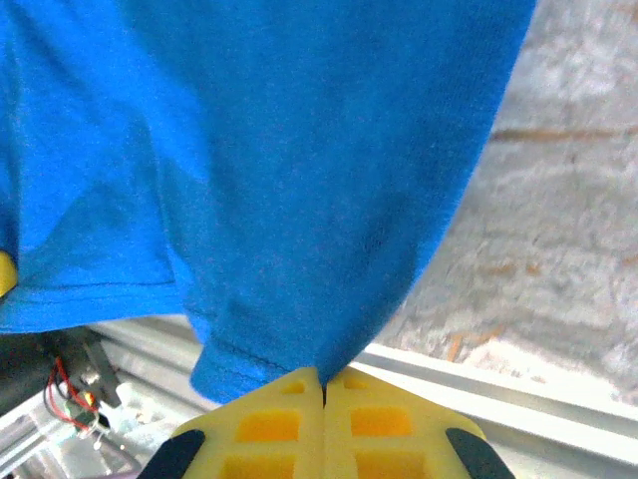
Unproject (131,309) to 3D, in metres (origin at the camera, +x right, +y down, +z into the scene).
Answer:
(-0.082, 0.030, 0.169)

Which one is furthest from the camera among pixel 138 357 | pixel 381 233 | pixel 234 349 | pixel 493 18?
pixel 138 357

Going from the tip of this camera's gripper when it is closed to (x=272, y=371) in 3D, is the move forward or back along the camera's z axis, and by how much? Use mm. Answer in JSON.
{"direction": "forward", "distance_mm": 39}

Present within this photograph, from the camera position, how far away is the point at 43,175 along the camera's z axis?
0.16 metres

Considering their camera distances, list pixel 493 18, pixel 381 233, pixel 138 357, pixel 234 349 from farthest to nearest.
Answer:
pixel 138 357 > pixel 234 349 > pixel 381 233 > pixel 493 18

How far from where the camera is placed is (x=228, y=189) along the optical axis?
12.5 cm

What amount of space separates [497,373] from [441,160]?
62mm

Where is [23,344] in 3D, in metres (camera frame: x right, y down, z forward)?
(-0.242, 0.085, 0.314)

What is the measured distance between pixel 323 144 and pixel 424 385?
81 millimetres

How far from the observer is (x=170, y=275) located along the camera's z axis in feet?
0.52

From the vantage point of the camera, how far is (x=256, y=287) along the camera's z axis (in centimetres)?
13.5

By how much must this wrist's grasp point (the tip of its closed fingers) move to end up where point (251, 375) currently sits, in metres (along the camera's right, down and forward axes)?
(-0.025, 0.011, 0.041)

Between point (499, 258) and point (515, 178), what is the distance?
0.02m

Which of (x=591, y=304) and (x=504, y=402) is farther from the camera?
(x=504, y=402)

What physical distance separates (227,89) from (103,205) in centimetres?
8.8

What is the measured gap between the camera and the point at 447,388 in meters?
0.12

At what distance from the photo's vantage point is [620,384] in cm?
8.9

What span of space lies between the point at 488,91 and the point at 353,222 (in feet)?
0.15

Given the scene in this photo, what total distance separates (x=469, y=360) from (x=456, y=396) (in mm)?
15

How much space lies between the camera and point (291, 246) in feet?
0.40

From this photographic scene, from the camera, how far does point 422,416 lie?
0.07m

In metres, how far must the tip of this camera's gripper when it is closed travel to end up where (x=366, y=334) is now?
0.02

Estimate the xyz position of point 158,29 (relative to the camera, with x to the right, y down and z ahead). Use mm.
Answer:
(-49, -64, 116)

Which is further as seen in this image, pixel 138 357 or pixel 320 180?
pixel 138 357

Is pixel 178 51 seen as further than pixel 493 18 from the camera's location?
Yes

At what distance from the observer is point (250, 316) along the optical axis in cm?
13.8

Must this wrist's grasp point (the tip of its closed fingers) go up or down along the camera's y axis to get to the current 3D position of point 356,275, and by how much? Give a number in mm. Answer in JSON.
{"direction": "up", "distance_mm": 25}
